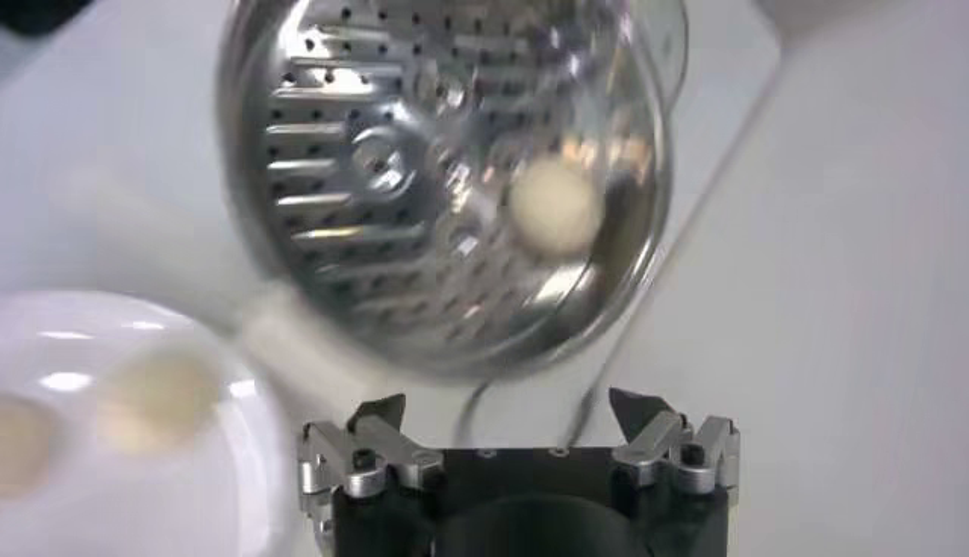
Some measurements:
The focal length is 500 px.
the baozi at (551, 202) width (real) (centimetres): 6.3
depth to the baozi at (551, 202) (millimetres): 356
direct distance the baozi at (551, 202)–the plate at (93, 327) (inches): 14.5
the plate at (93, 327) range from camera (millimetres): 386
